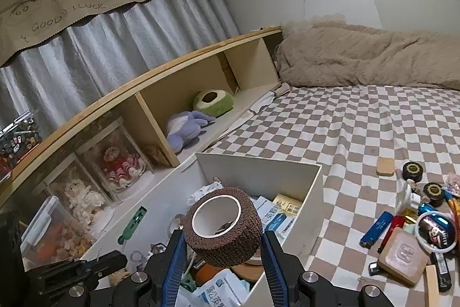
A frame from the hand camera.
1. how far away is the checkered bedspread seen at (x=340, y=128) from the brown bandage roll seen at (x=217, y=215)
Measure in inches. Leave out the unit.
21.6
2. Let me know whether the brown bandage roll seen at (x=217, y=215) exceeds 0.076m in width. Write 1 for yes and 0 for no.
0
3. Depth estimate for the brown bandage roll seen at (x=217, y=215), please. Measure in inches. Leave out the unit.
4.9
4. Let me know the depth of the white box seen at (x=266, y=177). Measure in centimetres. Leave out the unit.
36.1
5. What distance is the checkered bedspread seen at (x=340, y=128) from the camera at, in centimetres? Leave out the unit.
53.2
